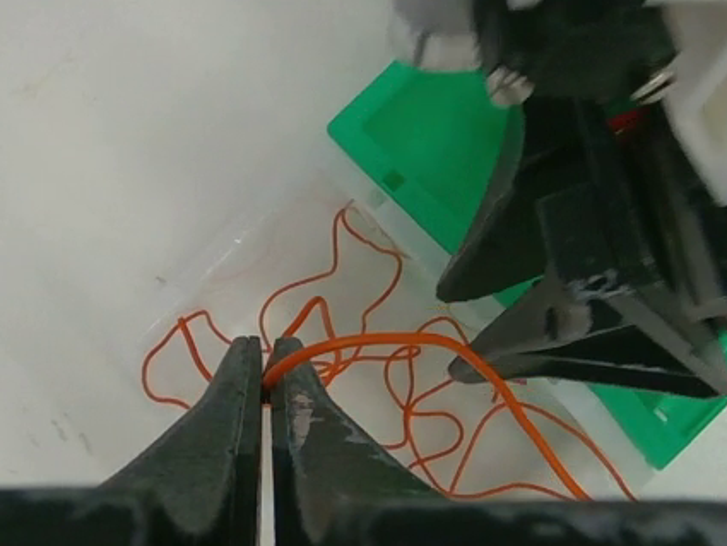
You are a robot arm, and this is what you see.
1. Find the depth of the point at x=209, y=416. Report lengths in inches. A rough figure will do.
The z-distance from the camera to the point at x=209, y=416 is 4 inches.
2. How far away does the point at x=248, y=312 sit from the point where this was shot in inches? A rough figure will do.
Along the camera's viewing axis, the point at x=248, y=312 is 14 inches out.
3. between the point at x=360, y=177 and the point at x=189, y=274 which is further from camera
Of the point at x=360, y=177 and the point at x=189, y=274, the one sitting further away is the point at x=189, y=274.
4. distance from camera to the point at x=555, y=480 in inches? A rough figure will do.
The estimated depth of the point at x=555, y=480 from the camera is 13 inches.
5. What's the z-distance of the point at x=12, y=211 from the camera in inches? A rough figure will do.
The image puts the point at x=12, y=211 at a depth of 15 inches.
